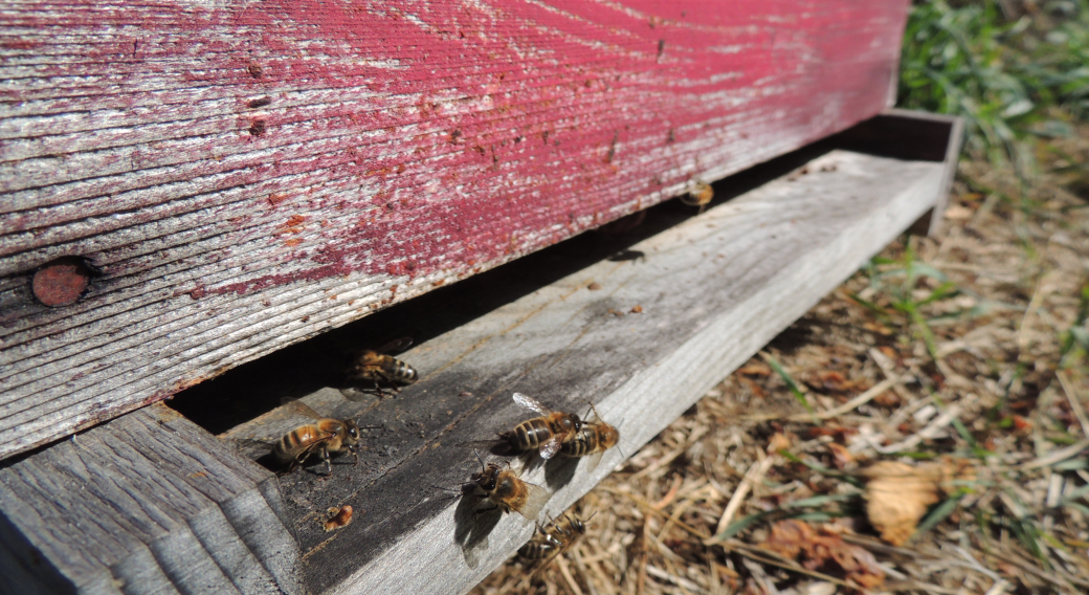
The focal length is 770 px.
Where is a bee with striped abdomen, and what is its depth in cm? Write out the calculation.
Location: (316, 439)
Edge pixels: (272, 449), (358, 430)
Apparent span = √((358 - 272)² + (449 - 430)²) = 88 px
Physical span ≈ 1.3 cm
Depth = focal length · physical span / apparent span = 770 · 1.3 / 88 = 11.4 cm
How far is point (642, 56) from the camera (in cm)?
16.4
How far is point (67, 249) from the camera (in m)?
0.092
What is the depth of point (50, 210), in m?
0.090
